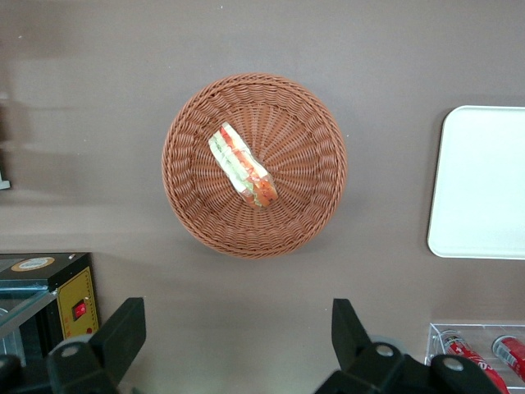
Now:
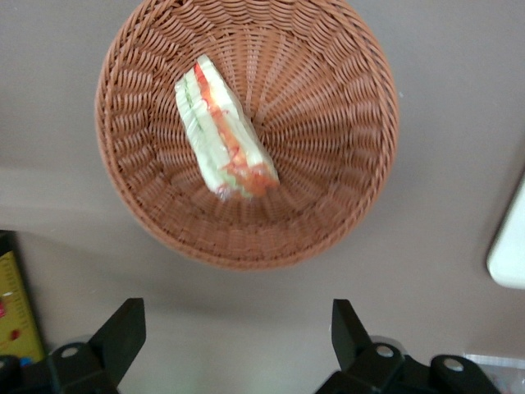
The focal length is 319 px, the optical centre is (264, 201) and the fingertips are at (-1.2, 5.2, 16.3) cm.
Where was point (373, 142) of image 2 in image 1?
[333, 164]
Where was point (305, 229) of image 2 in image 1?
[298, 226]
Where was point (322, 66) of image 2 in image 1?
[297, 123]
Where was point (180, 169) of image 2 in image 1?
[211, 194]
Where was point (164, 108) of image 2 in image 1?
[200, 156]
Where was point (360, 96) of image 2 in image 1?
[321, 138]
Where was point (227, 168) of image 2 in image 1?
[247, 179]
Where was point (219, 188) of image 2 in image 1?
[243, 191]
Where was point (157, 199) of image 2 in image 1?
[197, 214]
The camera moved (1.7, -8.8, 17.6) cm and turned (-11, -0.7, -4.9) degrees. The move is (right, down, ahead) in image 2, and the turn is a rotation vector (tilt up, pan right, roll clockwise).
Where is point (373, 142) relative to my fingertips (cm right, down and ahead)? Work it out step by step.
In image 1: (333, 164)
Lens distortion: small
With the camera's turn undone = (333, 164) rotated by (11, 0.7, 4.9) degrees = (346, 106)
Parallax in y = 106 - 142 = -36 px
Pixels from centre = 106 - 201 = -95 px
Depth = (focal length * move down - pixels from centre * move ahead) / parallax = (319 * (-8.8) - (-95) * 17.6) / (-36) = (-2807.2 - (-1672)) / (-36) = -1135.2 / (-36) = 31.5 cm
Right of the camera = (x - centre x) * depth / focal length = (373 - 264) * 31.5 / 319 = 10.8 cm
Down from the camera = (y - centre y) * depth / focal length = (142 - 201) * 31.5 / 319 = -5.8 cm
Offset = (right, down, depth) - fingertips = (10.8, -5.8, 31.5) - (-1.2, 5.2, 16.3) = (12.0, -11.0, 15.2) cm
Between the fingers? no
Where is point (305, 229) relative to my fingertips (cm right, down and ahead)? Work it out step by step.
In image 1: (298, 226)
Lens distortion: small
With the camera's turn undone = (298, 226) rotated by (11, 0.7, 4.9) degrees = (302, 168)
Parallax in y = 168 - 229 = -61 px
Pixels from centre = 168 - 201 = -33 px
Depth = (focal length * move down - pixels from centre * move ahead) / parallax = (319 * (-8.8) - (-33) * 17.6) / (-61) = (-2807.2 - (-580.8)) / (-61) = -2226.4 / (-61) = 36.5 cm
Right of the camera = (x - centre x) * depth / focal length = (305 - 264) * 36.5 / 319 = 4.7 cm
Down from the camera = (y - centre y) * depth / focal length = (229 - 201) * 36.5 / 319 = 3.2 cm
Offset = (right, down, depth) - fingertips = (4.7, 3.2, 36.5) - (-1.2, 5.2, 16.3) = (5.9, -2.0, 20.2) cm
Between the fingers? no
